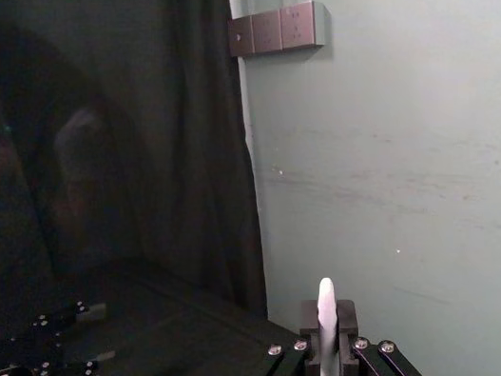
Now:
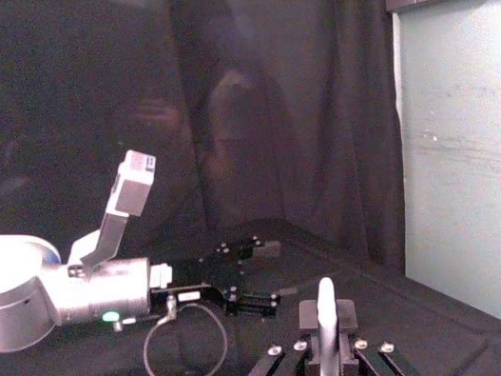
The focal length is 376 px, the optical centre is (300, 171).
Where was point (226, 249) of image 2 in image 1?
[44, 322]
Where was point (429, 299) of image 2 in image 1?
[257, 330]
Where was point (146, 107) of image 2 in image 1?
out of view
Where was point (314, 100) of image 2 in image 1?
[166, 140]
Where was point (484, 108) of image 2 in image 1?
[316, 148]
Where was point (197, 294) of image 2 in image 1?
out of view
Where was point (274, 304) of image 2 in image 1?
[88, 372]
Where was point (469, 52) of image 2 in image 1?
[301, 99]
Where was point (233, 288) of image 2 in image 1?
[45, 364]
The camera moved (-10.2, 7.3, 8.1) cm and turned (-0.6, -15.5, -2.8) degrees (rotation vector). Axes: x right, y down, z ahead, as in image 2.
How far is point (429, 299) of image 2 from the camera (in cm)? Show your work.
Match in image 1: (257, 330)
Lens distortion: small
Corrected for the turn = (257, 330) rotated by (0.6, 15.5, 2.8) degrees = (352, 326)
Disparity in x = 352 - 429 = -77 px
Pixels from centre = 352 - 300 = 52 px
Depth = (focal length * move right - pixels from centre * move ahead) / disparity = (376 * (-10.2) - 52 * 8.1) / (-77) = (-3835.2 - 421.2) / (-77) = -4256.4 / (-77) = 55.3 cm
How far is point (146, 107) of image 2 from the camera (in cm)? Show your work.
Match in image 1: out of view, so can't triangulate
Estimated depth: about 76.8 cm
